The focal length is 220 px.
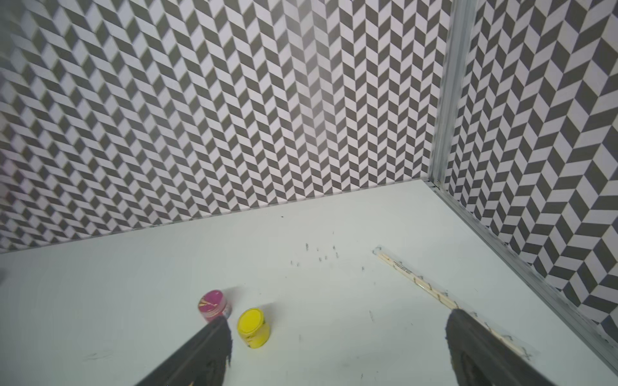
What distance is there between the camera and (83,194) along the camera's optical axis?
18.96 inches

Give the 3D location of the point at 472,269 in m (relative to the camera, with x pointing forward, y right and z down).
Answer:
(0.351, 0.238, 0.102)

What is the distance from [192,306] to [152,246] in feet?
0.705

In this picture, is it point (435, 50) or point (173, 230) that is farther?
point (173, 230)

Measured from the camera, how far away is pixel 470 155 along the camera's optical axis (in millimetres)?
464

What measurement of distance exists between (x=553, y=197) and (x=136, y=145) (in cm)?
74.0

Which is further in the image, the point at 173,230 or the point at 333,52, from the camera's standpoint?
the point at 173,230

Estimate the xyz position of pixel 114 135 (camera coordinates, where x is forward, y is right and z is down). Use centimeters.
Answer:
(43.4, -42.9, -12.4)

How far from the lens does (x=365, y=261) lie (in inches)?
15.10

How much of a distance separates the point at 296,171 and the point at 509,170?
0.416 metres

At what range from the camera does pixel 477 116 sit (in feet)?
1.396

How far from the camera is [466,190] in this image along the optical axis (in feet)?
1.612

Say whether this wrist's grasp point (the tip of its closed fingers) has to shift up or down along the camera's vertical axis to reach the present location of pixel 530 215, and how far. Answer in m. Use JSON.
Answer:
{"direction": "up", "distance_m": 0.031}

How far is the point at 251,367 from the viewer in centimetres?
26.2

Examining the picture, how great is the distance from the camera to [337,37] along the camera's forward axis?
1.312ft

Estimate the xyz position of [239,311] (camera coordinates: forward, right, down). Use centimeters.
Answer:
(32.4, -13.0, 15.5)

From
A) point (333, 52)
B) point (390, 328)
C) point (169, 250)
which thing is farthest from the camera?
point (169, 250)

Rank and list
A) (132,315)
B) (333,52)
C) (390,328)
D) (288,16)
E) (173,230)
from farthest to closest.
(173,230), (333,52), (288,16), (132,315), (390,328)

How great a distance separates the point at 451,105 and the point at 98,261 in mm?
805

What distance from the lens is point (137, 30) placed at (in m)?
0.357

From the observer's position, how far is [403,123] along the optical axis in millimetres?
509

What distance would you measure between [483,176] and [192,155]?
0.614 meters

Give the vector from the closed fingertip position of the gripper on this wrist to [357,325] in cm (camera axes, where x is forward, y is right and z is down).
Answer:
(19.9, 4.1, 10.6)

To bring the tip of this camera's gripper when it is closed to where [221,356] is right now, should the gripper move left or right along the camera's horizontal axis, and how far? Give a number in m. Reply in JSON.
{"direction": "left", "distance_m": 0.043}

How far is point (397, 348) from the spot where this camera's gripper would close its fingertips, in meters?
0.226

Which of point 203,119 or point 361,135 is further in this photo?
point 361,135

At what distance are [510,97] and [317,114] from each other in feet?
1.100
